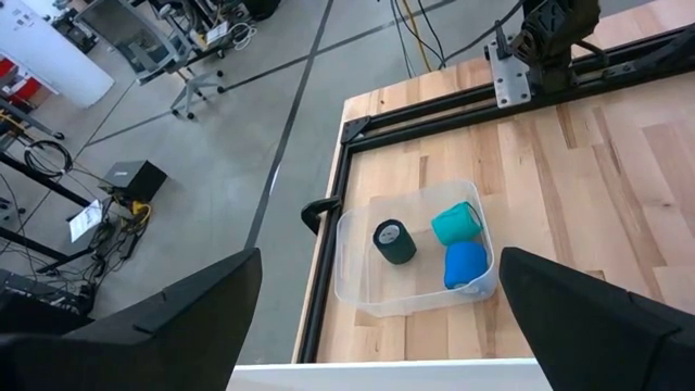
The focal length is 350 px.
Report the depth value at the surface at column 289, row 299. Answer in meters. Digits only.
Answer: 1.73
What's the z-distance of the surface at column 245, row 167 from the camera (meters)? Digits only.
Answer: 2.59
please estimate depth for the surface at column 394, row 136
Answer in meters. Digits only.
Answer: 0.65
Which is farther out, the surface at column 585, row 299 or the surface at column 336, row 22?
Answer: surface at column 336, row 22
